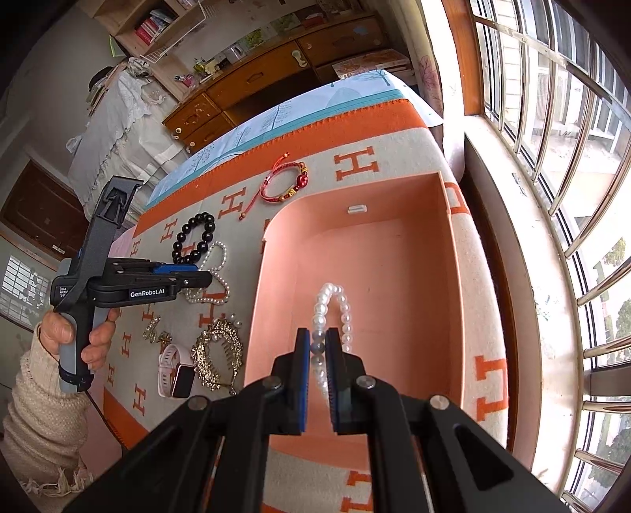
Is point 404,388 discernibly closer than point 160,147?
Yes

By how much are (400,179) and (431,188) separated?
2.3 cm

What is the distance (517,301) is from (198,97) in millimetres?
1499

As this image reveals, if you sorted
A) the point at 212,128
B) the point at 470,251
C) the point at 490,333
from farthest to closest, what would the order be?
the point at 212,128, the point at 470,251, the point at 490,333

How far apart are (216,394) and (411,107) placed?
403mm

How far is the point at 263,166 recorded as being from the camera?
0.312m

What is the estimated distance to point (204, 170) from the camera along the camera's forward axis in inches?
16.34

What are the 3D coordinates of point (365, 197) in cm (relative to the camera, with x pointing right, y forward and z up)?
(3.6, 16.7, 5.4)

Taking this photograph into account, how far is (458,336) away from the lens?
0.106 m

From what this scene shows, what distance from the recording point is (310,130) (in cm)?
30.1

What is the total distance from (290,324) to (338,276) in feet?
0.177

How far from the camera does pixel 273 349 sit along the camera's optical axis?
16.8 cm

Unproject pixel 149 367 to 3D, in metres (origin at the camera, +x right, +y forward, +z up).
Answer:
(-0.240, 0.267, -0.138)

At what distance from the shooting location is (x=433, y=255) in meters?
0.161

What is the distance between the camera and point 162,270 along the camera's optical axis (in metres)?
0.226

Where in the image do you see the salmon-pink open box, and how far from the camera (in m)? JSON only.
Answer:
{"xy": [454, 276], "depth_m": 0.119}

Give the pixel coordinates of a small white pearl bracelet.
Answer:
(333,312)

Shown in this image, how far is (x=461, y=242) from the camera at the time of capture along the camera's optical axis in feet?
0.517

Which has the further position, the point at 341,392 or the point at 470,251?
the point at 470,251
